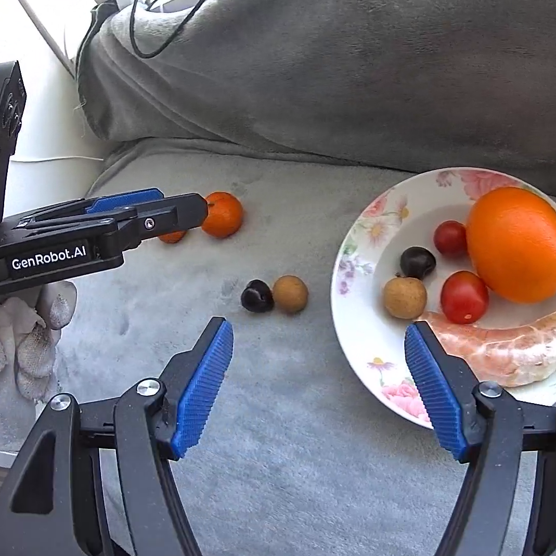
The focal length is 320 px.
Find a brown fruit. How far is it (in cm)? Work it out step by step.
Pixel: (405, 295)
Endpoints: (403, 318), (405, 277)
Apparent size = √((405 − 403)² + (318 − 277)²) = 41 px
Actual size ≈ 2.6 cm
Depth = focal length × actual size ÷ apparent size = 320 × 2.6 ÷ 41 = 20.3 cm
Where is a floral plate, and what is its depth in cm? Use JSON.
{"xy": [405, 216], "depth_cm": 22.6}
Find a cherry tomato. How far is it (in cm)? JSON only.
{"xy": [463, 291], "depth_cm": 17.6}
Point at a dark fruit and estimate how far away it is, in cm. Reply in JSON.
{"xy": [416, 260], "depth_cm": 20.8}
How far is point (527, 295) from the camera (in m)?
0.157
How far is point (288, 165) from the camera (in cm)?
31.4
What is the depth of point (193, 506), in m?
0.166
